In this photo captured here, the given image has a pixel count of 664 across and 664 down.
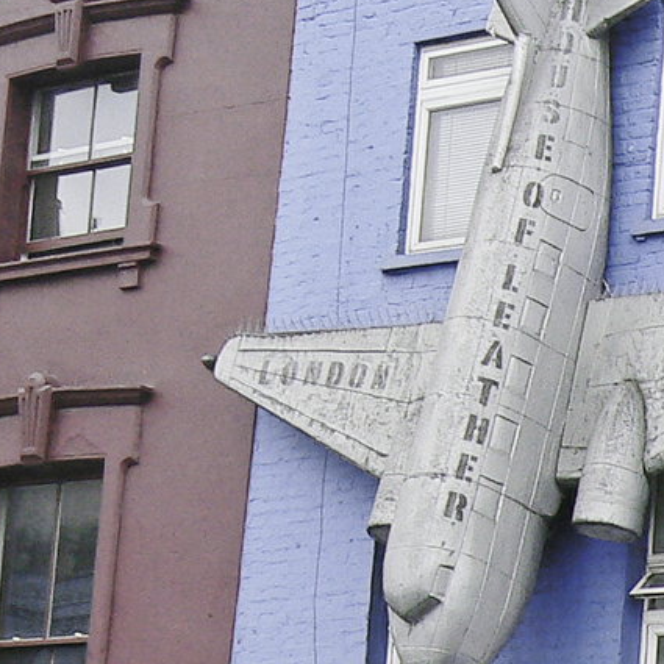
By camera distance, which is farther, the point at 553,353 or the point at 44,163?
the point at 44,163

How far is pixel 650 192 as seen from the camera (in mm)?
18410

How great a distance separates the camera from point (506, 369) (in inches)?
703

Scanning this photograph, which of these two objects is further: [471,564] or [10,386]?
[10,386]

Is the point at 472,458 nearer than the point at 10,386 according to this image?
Yes

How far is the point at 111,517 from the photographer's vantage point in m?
20.4

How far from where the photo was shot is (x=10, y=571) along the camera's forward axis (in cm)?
2125

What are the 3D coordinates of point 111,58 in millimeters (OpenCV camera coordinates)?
(-1496, -1858, 21502)

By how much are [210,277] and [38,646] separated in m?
2.72

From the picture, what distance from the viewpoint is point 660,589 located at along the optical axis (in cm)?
1775

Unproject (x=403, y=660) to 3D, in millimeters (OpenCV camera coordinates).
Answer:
(404, 1847, 17649)

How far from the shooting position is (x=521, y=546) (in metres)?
17.8

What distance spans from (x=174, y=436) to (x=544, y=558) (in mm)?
3119

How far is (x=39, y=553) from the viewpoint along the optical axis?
2107 cm

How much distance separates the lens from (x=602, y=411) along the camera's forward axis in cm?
1780

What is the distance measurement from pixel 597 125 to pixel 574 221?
2.14 ft

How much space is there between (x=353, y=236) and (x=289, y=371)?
1.04m

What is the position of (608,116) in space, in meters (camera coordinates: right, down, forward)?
(1.64, -1.28, 18.57)

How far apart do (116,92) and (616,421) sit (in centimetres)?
556

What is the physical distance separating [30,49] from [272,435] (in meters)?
3.83

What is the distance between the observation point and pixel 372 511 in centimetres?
1858
